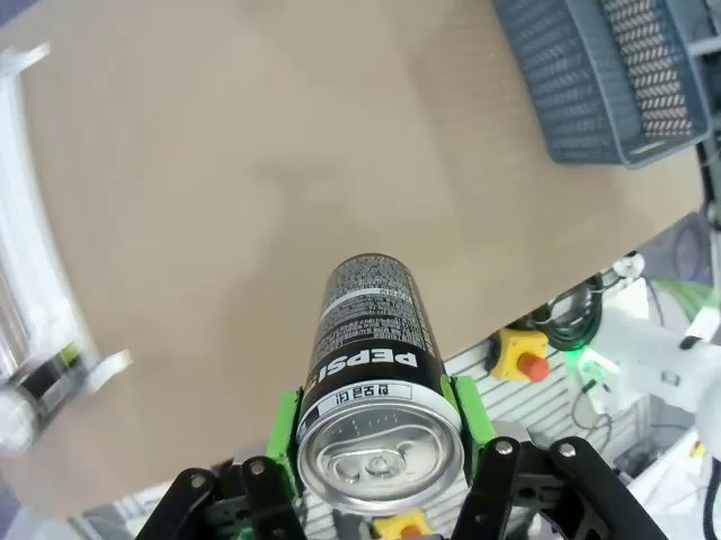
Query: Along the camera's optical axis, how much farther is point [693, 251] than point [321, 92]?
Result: About 148.4 centimeters further away.
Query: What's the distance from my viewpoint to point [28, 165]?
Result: Estimated at 31.0 centimeters.
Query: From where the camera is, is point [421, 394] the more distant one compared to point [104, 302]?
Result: no
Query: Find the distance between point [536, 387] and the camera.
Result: It's roughly 67.9 centimeters from the lens.
